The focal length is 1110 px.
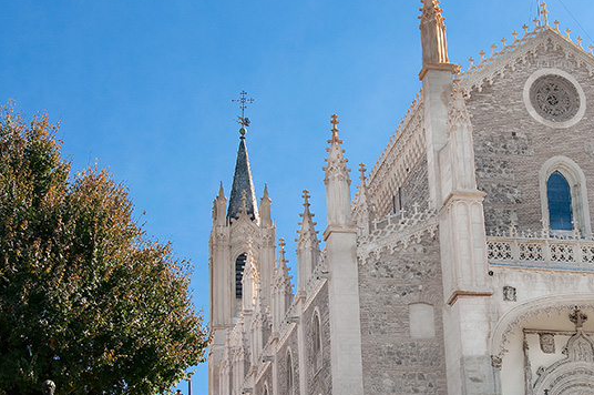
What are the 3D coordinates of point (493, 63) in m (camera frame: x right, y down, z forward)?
(6.82, -4.63, 38.34)

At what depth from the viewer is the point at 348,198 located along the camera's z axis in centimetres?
3484

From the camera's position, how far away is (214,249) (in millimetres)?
67283

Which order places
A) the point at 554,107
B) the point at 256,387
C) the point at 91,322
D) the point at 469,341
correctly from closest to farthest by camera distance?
the point at 91,322 < the point at 469,341 < the point at 554,107 < the point at 256,387

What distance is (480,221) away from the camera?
3308cm

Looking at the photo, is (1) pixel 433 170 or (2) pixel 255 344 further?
(2) pixel 255 344

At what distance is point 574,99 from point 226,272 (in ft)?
105

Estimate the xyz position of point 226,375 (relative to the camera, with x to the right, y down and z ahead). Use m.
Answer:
(-3.73, 9.46, 59.56)

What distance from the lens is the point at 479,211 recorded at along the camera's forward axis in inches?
1312

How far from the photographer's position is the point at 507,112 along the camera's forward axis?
3780 cm

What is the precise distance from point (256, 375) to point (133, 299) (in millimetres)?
24372

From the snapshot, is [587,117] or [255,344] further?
[255,344]

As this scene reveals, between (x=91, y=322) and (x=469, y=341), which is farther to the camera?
(x=469, y=341)

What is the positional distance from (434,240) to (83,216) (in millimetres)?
12605

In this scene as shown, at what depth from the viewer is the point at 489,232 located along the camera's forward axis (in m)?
35.8

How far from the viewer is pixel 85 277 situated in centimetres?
2471

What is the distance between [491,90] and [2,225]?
19.3 m

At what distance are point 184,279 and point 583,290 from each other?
1260 centimetres

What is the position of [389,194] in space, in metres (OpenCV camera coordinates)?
(3.72, -0.11, 44.65)

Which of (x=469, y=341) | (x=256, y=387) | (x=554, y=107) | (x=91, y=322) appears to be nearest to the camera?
(x=91, y=322)

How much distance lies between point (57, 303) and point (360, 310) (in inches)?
466

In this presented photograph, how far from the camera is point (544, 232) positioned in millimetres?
34012

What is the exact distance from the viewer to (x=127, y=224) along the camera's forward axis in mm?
27146
